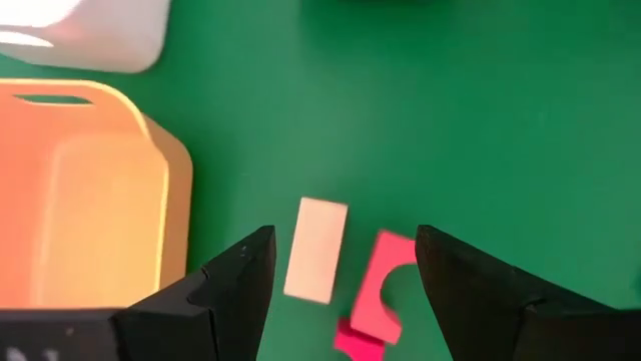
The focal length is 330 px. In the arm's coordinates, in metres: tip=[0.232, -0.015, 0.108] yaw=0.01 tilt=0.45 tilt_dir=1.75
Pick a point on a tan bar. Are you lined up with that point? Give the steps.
Tan bar: pixel (315, 249)
Spot straight below the gripper: (352, 226)
Gap right in the image ≈ -0.024 m
Gap up in the image ≈ -0.013 m
Image right, in the arm's axes = (cos(yaw), sin(yaw)) = (cos(0.01), sin(0.01)) = (1.000, 0.010)
Image up, in the arm's axes = (-sin(yaw), cos(yaw)) = (-0.010, 1.000)
Move = gap right * image right + gap up * image up = -0.024 * (1.000, 0.010) + (-0.013) * (-0.010, 1.000) = (-0.024, -0.013) m
New position = tip + move = (0.232, -0.015) + (-0.024, -0.013) = (0.208, -0.028) m
Length of the move = sqrt((-0.024)^2 + (-0.013)^2) = 0.027 m
Lined up (within 0.02 m)? 0.027 >= 0.02, so no
